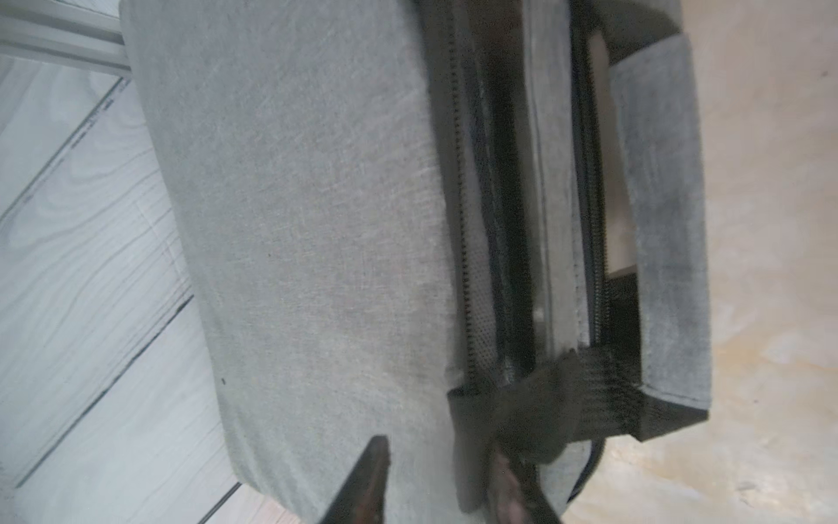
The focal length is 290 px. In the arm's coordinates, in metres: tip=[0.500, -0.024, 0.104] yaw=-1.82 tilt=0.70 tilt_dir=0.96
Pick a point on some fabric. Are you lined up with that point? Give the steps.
Fabric: pixel (653, 82)
Where the gripper would land if lowered vertically: (442, 420)
Gap right in the picture: about 0.043 m
Gap up in the picture: about 0.101 m
Picture right, in the arm's axes = (cos(yaw), sin(yaw)) = (cos(-1.82), sin(-1.82)) = (-0.247, -0.969)
Picture up, in the arm's axes = (-sin(yaw), cos(yaw)) = (0.969, -0.247)
Move = gap right * picture right + gap up * picture up = 0.043 * (-0.247, -0.969) + 0.101 * (0.969, -0.247) = (0.087, -0.067) m
New position = tip + move = (0.500, -0.024) + (0.087, -0.067) = (0.587, -0.091) m
Distance to move = sqrt(0.087^2 + (-0.067)^2) = 0.110 m
Lined up (within 0.02 m)? 0.110 >= 0.02, so no
